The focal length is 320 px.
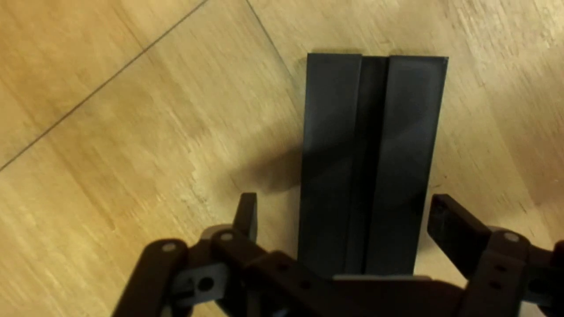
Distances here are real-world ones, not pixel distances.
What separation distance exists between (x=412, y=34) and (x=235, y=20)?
8.7cm

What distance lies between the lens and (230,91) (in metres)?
0.174

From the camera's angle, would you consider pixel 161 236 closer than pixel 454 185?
No

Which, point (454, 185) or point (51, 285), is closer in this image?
point (454, 185)

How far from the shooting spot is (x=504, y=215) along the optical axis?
6.75 inches

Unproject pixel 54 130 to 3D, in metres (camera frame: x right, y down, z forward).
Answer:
(-0.139, -0.018, 0.197)

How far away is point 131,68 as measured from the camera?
0.179m

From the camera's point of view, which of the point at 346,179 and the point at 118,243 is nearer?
the point at 346,179

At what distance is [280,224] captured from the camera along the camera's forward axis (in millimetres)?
192

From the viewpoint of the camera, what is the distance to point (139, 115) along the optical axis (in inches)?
7.32

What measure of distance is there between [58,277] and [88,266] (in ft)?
0.092

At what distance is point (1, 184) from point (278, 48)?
0.669 ft

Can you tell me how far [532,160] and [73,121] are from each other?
0.253 m

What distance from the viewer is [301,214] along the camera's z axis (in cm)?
16.3

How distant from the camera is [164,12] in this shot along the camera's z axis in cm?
16.8

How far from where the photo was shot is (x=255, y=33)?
16.4cm

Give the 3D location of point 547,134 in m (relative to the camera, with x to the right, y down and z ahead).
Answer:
(0.128, -0.012, 0.157)
